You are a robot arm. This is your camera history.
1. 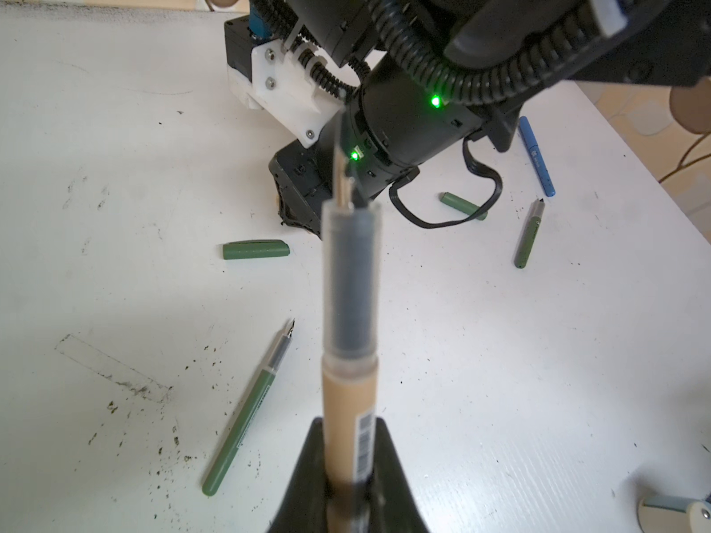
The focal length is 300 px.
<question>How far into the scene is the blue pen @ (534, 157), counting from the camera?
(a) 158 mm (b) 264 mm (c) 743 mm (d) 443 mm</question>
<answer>(d)</answer>
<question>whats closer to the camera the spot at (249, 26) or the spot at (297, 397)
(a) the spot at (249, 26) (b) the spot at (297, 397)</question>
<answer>(a)</answer>
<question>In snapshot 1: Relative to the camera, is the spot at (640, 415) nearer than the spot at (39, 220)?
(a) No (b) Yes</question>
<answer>(a)</answer>
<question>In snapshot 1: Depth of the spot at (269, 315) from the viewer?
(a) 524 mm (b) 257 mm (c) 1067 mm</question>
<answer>(b)</answer>
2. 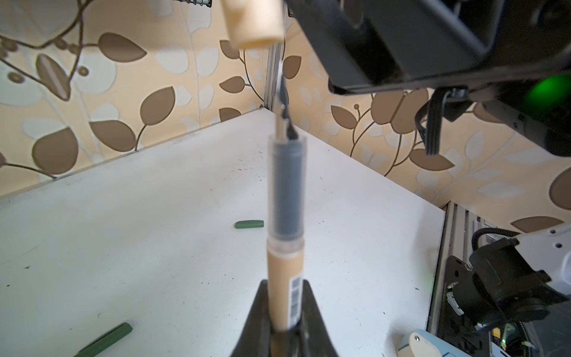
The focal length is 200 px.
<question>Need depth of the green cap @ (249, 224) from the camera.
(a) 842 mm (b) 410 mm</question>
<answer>(b)</answer>
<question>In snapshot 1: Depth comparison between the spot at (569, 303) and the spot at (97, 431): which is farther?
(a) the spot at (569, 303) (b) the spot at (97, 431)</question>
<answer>(a)</answer>
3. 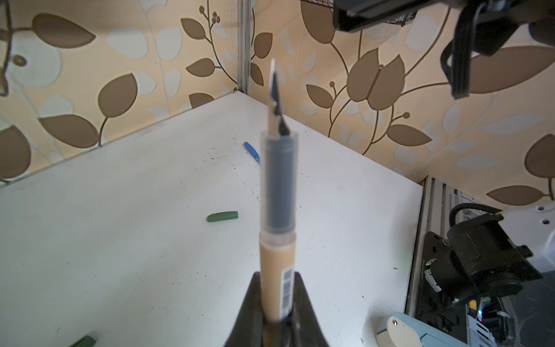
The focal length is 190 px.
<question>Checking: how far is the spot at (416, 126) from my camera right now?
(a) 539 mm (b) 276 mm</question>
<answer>(a)</answer>
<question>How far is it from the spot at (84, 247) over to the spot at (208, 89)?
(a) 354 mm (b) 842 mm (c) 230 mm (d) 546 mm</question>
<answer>(d)</answer>
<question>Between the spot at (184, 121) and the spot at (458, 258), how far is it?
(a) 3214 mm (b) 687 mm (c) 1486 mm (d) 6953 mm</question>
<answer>(b)</answer>
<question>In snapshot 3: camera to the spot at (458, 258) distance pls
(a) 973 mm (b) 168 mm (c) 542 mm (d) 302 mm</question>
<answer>(d)</answer>
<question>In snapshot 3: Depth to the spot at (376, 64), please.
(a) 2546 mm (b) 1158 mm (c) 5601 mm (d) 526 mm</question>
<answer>(d)</answer>
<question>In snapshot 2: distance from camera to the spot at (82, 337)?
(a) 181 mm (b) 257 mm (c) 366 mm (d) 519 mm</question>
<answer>(b)</answer>
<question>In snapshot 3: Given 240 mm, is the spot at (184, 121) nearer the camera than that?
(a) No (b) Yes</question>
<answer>(a)</answer>
